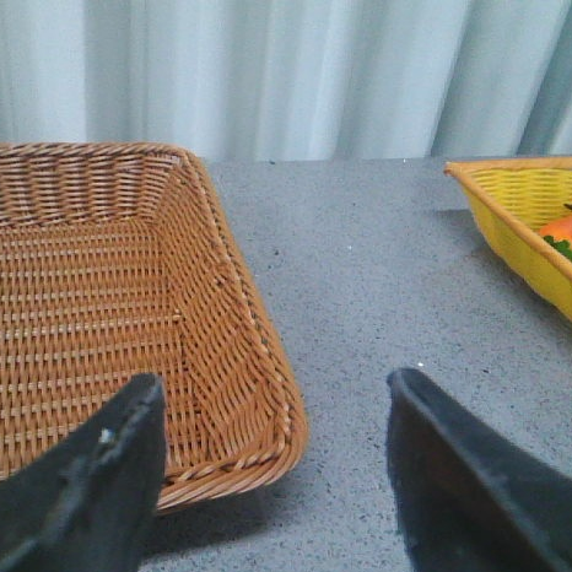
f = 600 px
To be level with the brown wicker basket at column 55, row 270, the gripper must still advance 31 centimetres.
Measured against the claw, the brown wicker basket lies left.
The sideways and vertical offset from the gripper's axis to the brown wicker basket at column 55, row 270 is 15 centimetres to the left and 8 centimetres down.
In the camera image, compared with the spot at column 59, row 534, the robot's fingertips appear higher.
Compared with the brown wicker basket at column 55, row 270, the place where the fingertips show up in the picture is lower.
